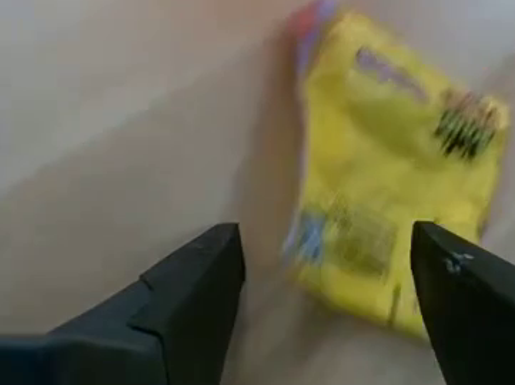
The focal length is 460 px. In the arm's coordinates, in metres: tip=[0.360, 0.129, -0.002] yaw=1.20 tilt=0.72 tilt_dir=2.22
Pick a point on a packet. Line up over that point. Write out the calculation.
Packet: at (395, 201)
Where the gripper would land: (327, 246)
Error right in the image ≈ 0.022 m
Error up in the image ≈ 0.012 m
Image right, in the arm's axes = (cos(yaw), sin(yaw)) = (cos(1.20), sin(1.20)) = (0.362, 0.932)
Image up, in the arm's axes = (-sin(yaw), cos(yaw)) = (-0.932, 0.362)
Move = error right × image right + error up × image up = 0.022 × (0.362, 0.932) + 0.012 × (-0.932, 0.362) = (-0.003, 0.025) m
Target = tip + move = (0.360, 0.129) + (-0.003, 0.025) = (0.357, 0.154) m
Distance to move = √((-0.003)² + 0.025²) = 0.025 m
Lined up to begin with (within 0.02 m)? 0.025 ≥ 0.02, so no
